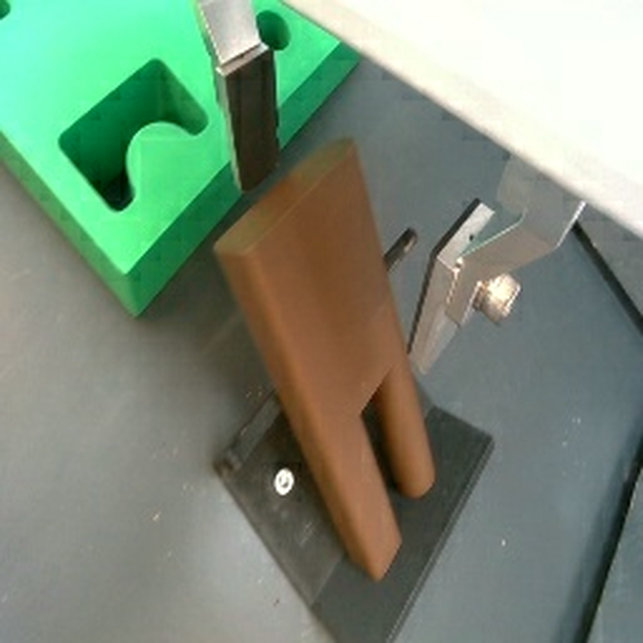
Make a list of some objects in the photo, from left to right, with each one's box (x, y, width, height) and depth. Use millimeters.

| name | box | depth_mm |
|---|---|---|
| green block with cutouts | [0, 0, 357, 314] | 198 |
| brown two-pronged block | [216, 141, 219, 437] | 137 |
| black square base plate | [219, 397, 273, 246] | 212 |

